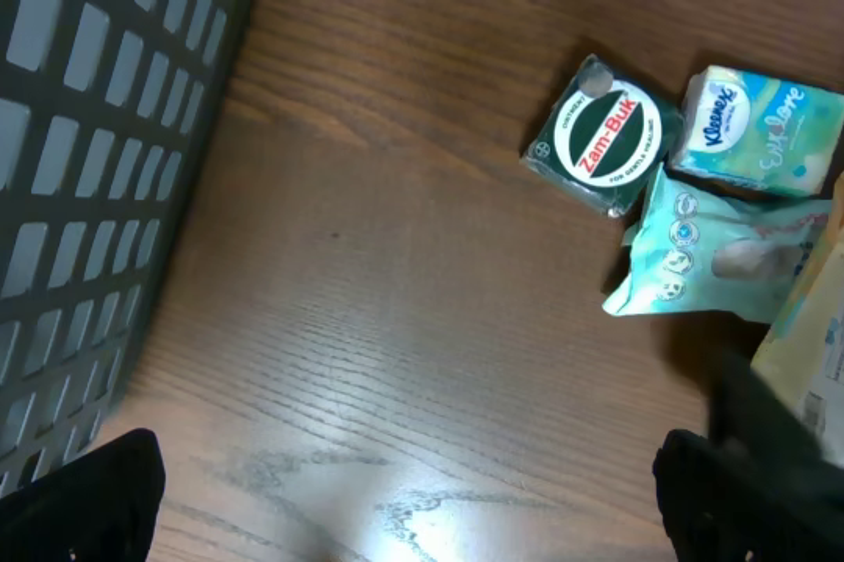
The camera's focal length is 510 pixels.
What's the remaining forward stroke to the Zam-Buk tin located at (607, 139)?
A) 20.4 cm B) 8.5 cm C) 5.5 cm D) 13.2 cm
A) 20.4 cm

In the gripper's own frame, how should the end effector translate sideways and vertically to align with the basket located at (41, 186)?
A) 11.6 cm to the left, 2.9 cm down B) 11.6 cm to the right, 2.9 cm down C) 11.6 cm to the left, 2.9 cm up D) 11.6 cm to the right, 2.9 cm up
C) 11.6 cm to the left, 2.9 cm up

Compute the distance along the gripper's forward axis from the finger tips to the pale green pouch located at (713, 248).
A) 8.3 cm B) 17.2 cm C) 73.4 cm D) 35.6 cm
B) 17.2 cm

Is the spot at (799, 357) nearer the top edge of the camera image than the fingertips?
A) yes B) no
A) yes

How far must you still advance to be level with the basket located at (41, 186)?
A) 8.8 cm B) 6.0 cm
A) 8.8 cm

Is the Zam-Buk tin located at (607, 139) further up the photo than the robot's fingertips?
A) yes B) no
A) yes

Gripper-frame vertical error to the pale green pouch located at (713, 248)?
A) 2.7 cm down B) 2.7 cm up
A) 2.7 cm down

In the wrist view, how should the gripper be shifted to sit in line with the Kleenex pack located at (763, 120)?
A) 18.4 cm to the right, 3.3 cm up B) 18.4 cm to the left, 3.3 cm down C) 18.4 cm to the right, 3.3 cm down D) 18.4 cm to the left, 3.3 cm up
A) 18.4 cm to the right, 3.3 cm up

